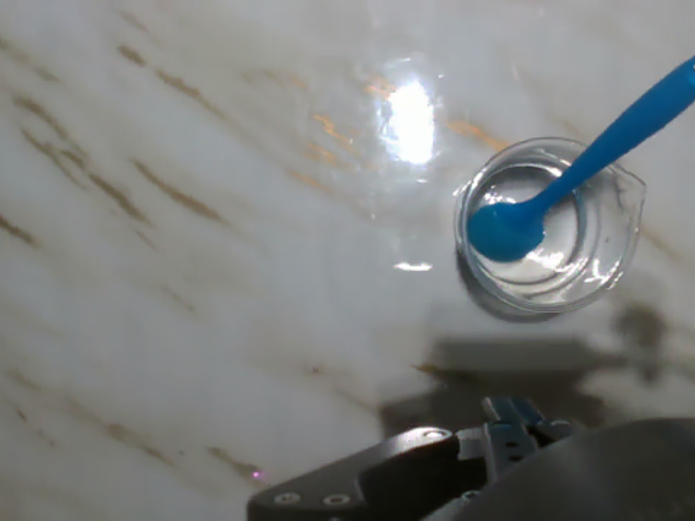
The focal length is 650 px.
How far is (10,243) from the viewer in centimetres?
44.9

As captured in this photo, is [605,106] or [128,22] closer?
[605,106]

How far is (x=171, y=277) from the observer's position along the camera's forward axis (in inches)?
17.29

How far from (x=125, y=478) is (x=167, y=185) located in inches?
7.72

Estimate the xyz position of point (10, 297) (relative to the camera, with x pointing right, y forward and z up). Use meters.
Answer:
(-0.221, 0.451, -0.024)

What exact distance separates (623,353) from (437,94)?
204mm

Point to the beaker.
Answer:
(548, 225)

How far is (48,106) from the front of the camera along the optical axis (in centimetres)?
44.1

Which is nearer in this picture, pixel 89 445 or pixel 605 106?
pixel 605 106

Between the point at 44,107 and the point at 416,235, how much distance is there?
0.254 meters

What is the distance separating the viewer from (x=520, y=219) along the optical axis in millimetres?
355

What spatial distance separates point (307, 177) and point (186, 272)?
10.2 cm

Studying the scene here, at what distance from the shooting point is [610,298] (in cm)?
40.9

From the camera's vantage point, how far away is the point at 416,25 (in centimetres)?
41.3

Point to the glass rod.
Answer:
(604, 152)

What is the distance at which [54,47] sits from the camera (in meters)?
0.438

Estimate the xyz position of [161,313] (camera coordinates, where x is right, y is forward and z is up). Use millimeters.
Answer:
(-122, 441, -35)

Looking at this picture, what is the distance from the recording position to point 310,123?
0.424 metres
